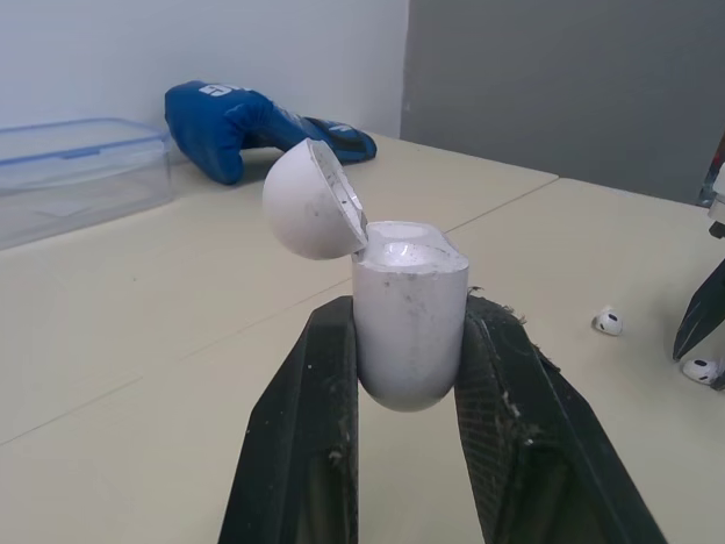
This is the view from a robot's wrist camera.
1. Report the depth value at the case near 408,343.
Around 7.5 cm.
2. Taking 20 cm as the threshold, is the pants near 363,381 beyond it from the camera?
I can't find the pants in this picture.
